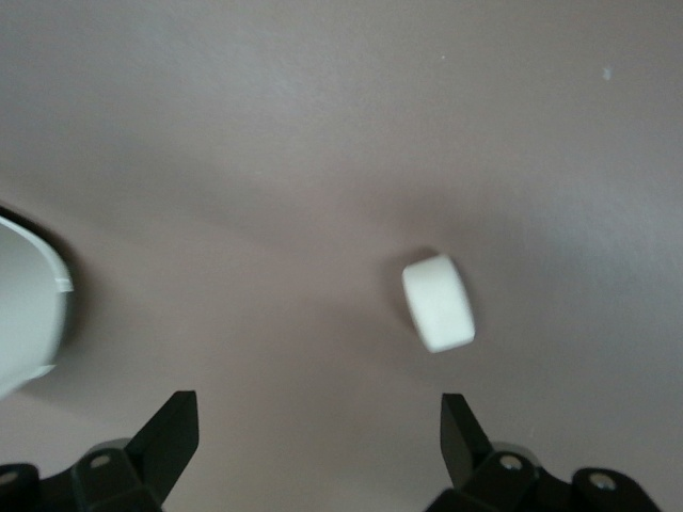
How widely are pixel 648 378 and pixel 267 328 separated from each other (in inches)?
11.60

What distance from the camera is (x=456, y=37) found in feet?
0.862

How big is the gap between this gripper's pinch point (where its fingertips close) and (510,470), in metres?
0.083

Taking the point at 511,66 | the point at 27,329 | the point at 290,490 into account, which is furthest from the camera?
the point at 290,490

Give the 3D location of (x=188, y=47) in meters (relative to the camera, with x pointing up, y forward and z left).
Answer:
(0.144, 0.278, 0.106)

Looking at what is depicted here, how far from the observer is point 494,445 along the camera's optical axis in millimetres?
117

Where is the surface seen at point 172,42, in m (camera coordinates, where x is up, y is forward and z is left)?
(0.148, 0.278, 0.117)

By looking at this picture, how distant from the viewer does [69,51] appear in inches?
11.23

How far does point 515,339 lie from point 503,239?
0.079 m

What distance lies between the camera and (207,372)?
343 mm

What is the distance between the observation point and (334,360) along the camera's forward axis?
33.0cm

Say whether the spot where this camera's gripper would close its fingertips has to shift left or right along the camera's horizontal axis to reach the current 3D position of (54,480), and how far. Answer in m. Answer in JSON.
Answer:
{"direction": "left", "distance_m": 0.065}

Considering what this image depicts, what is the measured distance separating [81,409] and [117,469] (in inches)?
12.80

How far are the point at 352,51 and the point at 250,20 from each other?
7.1 cm

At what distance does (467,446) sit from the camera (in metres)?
0.115

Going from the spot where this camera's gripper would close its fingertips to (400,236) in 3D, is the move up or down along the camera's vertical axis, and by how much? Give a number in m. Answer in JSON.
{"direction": "up", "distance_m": 0.080}

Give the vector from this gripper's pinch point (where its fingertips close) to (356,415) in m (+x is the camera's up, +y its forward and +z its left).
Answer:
(-0.066, 0.177, -0.020)

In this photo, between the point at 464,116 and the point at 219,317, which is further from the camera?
the point at 219,317

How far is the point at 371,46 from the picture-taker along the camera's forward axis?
26.8 cm

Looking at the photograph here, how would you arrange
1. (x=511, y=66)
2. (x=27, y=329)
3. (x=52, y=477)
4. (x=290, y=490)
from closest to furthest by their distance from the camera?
1. (x=52, y=477)
2. (x=511, y=66)
3. (x=27, y=329)
4. (x=290, y=490)

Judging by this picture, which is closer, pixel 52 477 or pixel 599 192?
pixel 52 477

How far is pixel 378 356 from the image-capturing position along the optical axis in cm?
32.6

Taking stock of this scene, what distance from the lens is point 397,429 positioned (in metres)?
0.342

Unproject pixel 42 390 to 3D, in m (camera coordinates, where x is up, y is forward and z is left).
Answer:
(-0.115, 0.363, 0.268)

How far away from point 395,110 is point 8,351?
1.007 ft

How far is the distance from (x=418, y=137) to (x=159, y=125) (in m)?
0.183

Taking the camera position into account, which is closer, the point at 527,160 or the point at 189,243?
the point at 527,160
